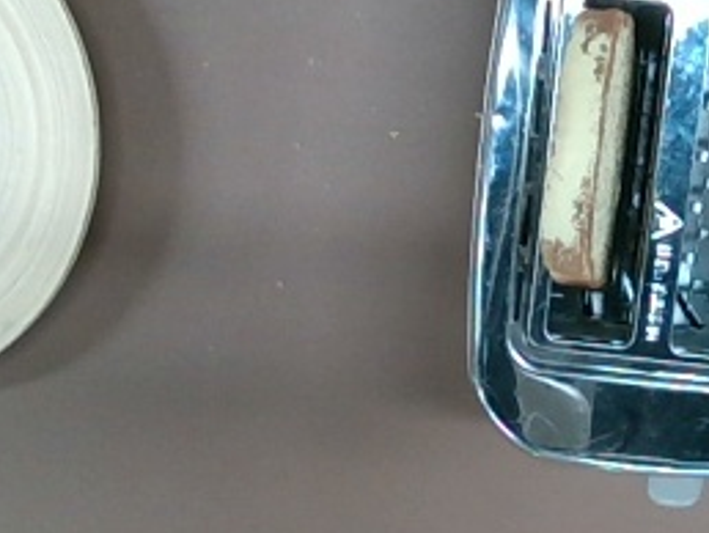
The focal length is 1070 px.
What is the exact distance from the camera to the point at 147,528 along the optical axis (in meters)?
0.685

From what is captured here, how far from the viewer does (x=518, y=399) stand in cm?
44.2

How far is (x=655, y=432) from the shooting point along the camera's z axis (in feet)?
1.417

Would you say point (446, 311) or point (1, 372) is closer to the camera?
point (446, 311)

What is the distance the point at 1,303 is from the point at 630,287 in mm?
372

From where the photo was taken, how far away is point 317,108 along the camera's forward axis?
2.047 ft

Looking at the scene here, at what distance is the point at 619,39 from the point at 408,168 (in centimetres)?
22.5

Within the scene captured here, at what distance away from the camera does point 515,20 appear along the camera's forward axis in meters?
0.419

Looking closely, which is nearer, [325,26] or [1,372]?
[325,26]

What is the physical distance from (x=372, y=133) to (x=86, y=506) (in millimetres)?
291

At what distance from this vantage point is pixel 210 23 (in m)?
0.629

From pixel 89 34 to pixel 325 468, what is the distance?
0.936 feet

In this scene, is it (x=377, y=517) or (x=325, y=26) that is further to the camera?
(x=377, y=517)

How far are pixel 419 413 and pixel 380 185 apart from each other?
138 mm

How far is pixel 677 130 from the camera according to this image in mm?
411

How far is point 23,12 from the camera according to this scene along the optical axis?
0.618 m

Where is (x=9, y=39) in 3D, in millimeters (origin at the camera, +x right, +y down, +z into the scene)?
(-182, -122, 627)

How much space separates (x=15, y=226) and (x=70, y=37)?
11.2cm

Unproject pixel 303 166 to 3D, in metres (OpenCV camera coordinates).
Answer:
(-0.027, -0.057, 0.631)

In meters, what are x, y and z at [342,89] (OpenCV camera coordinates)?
(-0.005, -0.100, 0.619)

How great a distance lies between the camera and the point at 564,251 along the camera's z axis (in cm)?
41.6
